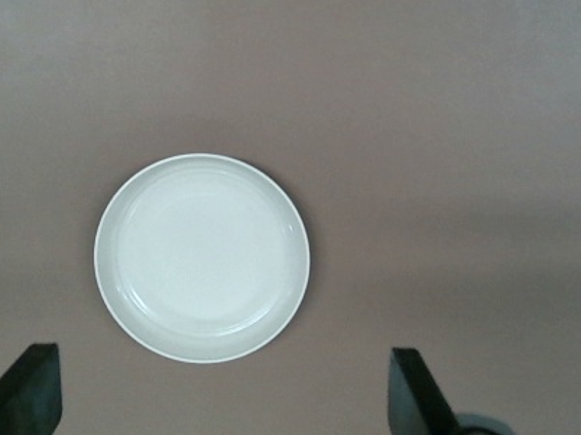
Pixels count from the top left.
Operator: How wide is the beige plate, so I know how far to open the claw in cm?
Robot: Maybe 20.0 cm.
